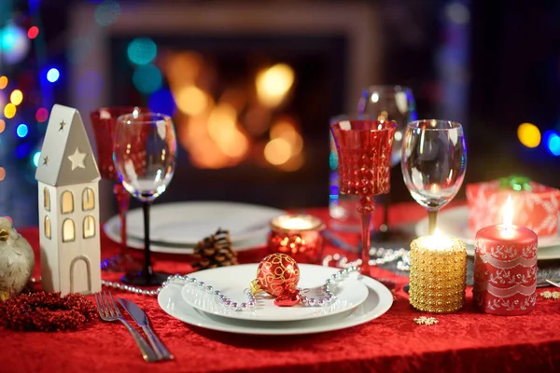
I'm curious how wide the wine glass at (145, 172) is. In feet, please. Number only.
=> 0.2
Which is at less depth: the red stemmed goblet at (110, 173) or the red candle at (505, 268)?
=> red candle
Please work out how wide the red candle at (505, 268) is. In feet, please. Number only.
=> 0.2
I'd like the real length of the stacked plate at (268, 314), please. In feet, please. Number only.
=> 0.8
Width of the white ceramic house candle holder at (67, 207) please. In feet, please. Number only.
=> 0.2
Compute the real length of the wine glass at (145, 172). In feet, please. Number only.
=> 0.7
